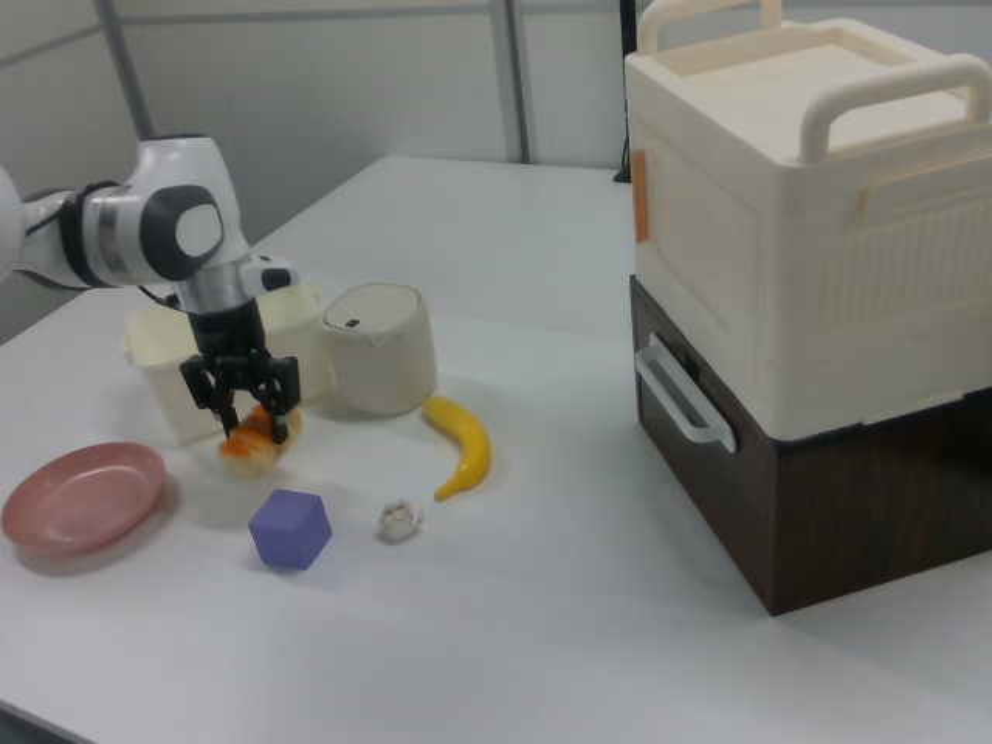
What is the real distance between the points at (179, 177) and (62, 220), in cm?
11.4
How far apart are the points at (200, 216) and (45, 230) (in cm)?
14.2
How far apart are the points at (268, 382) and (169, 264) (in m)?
0.23
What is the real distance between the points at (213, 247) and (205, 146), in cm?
10.7
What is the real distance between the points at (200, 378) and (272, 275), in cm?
16.7
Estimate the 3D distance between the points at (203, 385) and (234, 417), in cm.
5.3
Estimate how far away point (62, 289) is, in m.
0.94
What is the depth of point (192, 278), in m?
0.98
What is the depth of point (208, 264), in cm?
97.5
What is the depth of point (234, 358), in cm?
105.2
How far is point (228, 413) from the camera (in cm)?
110.5
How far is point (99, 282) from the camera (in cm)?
91.4
